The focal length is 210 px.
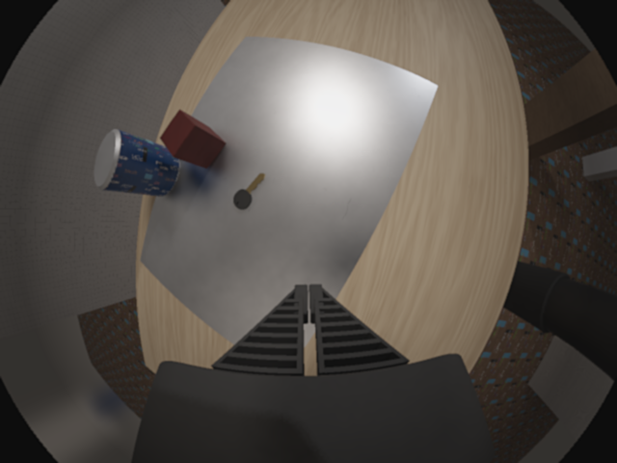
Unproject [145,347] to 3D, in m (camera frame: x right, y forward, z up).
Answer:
(-0.338, 0.299, -0.240)

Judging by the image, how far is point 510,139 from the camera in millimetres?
162

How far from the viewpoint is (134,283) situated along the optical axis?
0.541 metres

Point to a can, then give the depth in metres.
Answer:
(134, 165), 0.175 metres

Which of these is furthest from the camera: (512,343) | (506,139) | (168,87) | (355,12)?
(512,343)

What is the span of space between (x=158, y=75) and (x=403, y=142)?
705 mm

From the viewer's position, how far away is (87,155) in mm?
294

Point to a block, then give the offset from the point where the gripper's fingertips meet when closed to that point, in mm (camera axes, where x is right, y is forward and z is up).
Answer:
[191, 140], offset (-124, 73, 129)

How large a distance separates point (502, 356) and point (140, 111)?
2.375 metres

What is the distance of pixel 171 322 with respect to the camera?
0.890ft

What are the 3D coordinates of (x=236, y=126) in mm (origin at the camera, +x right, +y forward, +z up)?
(-90, 233, 131)

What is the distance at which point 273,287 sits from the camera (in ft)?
0.752

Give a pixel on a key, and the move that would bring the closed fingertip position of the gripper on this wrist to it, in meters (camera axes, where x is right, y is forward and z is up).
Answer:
(246, 194), offset (-0.070, 0.115, 0.074)

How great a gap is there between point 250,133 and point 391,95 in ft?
0.568

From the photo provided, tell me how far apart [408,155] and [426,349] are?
0.221 m

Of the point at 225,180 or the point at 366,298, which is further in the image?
the point at 225,180

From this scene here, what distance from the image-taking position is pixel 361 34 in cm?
19.5

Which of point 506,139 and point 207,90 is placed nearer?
point 506,139

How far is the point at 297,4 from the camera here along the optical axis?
21.0 centimetres

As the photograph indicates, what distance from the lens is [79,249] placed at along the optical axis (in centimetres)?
32.3
